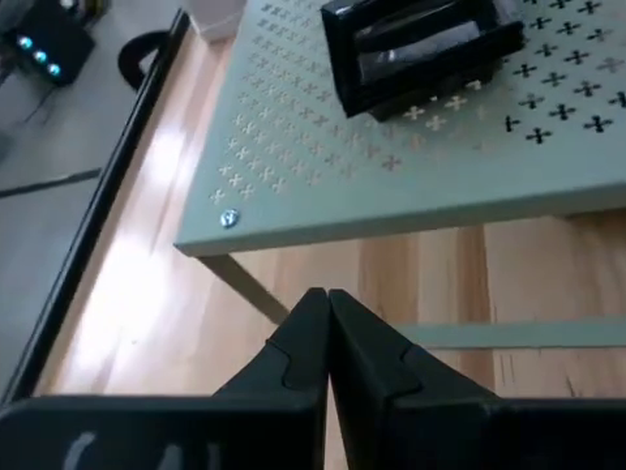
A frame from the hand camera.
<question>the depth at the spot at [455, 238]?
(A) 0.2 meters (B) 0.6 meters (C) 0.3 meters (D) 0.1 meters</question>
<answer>(C) 0.3 meters</answer>
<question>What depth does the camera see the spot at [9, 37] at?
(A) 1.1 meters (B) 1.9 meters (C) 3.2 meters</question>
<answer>(C) 3.2 meters</answer>
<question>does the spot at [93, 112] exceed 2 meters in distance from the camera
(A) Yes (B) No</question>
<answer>(A) Yes</answer>
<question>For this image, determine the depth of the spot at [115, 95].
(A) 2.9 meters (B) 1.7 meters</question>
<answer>(A) 2.9 meters</answer>
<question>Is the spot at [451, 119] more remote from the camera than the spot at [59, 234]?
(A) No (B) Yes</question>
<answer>(A) No</answer>
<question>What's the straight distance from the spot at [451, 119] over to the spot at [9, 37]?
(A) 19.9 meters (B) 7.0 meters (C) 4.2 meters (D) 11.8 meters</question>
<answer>(C) 4.2 meters</answer>
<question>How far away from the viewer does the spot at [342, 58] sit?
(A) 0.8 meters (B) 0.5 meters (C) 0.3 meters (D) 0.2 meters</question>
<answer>(D) 0.2 meters</answer>
